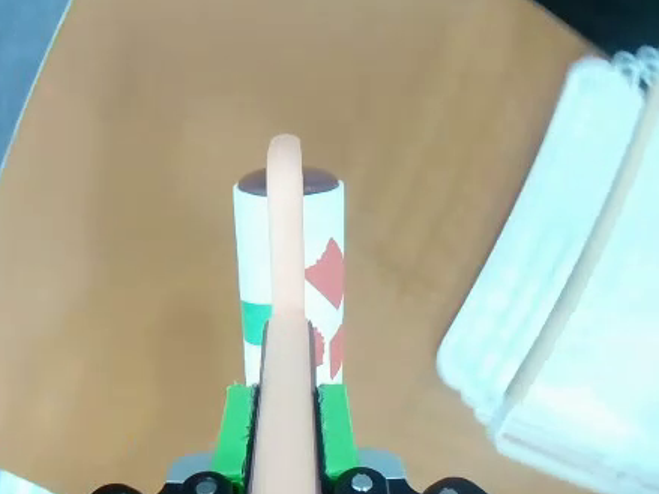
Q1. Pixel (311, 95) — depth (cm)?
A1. 41.1 cm or so.

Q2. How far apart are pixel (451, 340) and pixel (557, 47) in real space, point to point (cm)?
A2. Close to 27.8 cm.

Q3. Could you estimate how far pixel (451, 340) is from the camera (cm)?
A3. Its depth is about 47.2 cm.

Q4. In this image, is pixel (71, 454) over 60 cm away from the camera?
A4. no

